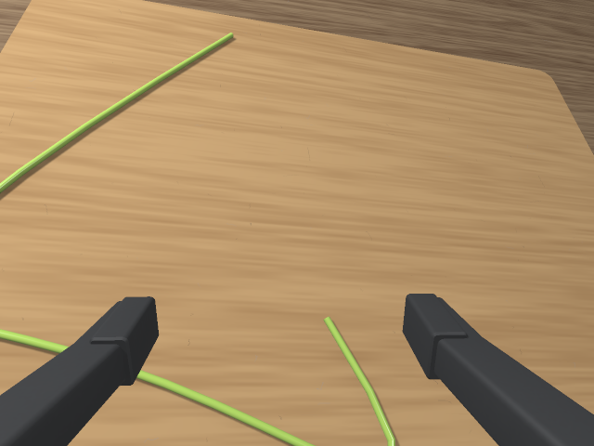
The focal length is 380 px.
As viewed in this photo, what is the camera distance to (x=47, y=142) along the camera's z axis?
0.744ft

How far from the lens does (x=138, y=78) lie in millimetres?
267

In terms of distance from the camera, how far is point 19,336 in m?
0.169

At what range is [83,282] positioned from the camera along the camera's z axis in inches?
7.49

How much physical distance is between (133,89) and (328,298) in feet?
0.625

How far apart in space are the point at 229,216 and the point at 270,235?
0.086ft

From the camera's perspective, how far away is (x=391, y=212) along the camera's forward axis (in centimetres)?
25.0

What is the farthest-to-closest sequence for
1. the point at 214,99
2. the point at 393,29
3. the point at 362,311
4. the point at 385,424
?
the point at 393,29, the point at 214,99, the point at 362,311, the point at 385,424

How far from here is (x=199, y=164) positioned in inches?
9.44

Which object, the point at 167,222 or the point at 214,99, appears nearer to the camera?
the point at 167,222

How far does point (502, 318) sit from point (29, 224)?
267mm

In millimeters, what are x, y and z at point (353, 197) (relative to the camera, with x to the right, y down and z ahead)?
(37, -17, 250)

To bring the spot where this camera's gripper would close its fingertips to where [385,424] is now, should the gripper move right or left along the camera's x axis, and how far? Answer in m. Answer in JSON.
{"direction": "right", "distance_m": 0.046}

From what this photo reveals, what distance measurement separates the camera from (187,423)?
168 millimetres

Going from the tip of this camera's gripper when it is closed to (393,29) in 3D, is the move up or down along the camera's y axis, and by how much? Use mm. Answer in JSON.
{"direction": "up", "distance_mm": 209}

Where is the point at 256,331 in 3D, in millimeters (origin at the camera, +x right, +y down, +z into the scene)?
(-20, 55, 195)

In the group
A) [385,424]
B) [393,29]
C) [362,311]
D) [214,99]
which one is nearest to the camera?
[385,424]

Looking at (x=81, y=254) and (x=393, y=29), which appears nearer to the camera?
(x=81, y=254)

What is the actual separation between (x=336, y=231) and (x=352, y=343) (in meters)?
0.067

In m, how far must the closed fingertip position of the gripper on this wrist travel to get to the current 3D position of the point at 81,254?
0.139

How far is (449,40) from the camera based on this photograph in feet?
1.224

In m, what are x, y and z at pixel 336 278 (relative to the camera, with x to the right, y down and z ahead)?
(0.022, 0.031, 0.218)

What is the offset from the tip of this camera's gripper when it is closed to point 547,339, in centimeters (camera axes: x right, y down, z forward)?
(15.0, 4.2, 11.7)

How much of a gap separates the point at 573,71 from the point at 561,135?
11.3 cm

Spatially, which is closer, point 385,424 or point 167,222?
point 385,424

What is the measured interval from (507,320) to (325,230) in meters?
0.119

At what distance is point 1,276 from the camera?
0.184 meters
